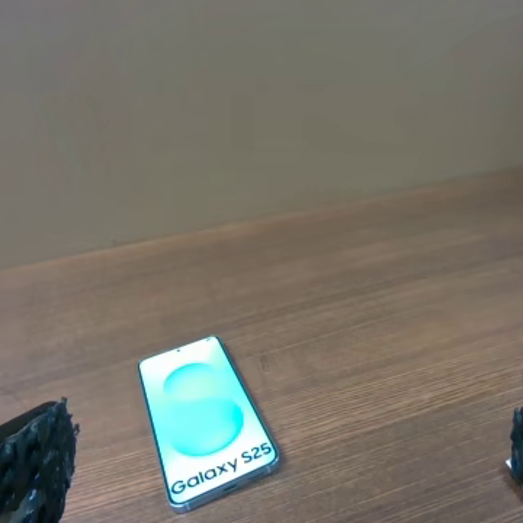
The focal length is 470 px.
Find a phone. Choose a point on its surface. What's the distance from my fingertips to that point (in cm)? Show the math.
Where the fingertips would meet: at (298, 429), depth ≈ 9.5 cm
Phone: at (217, 448), depth ≈ 30.0 cm
Ahead = object depth − fingertip depth = 30.0 − 9.5 = 20.5 cm
Right of the fingertips ≈ -5.4 cm
Down from the fingertips ≈ 8.4 cm
Straight-line distance = √(ahead² + right² + down²) = √(20.5² + (-5.4)² + 8.4²) = 22.8 cm
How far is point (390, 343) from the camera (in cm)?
39.2
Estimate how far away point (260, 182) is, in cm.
62.6
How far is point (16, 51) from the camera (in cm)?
48.3
